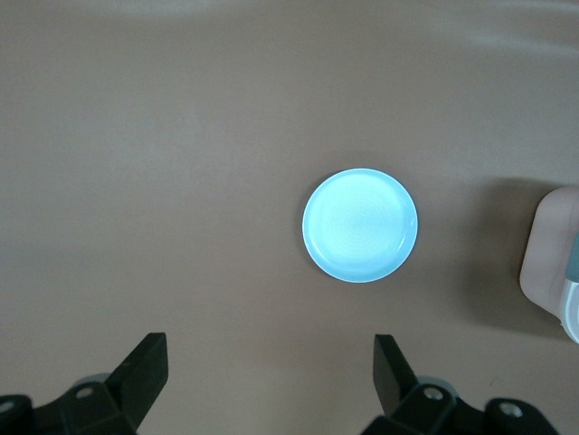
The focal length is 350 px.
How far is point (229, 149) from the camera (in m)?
0.576
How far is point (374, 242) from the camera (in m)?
0.582
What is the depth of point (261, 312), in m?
0.604
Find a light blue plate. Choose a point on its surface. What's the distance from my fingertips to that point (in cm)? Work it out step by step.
Where the fingertips would meet: at (270, 354), depth ≈ 16.4 cm
Light blue plate: at (360, 219), depth ≈ 58.0 cm
Forward = object depth - fingertip depth = 58.0 - 16.4 = 41.6 cm
Right of the fingertips ≈ 12.3 cm
Down from the fingertips ≈ -6.5 cm
Distance = √(forward² + right² + down²) = √(41.6² + 12.3² + (-6.5)²) = 43.9 cm
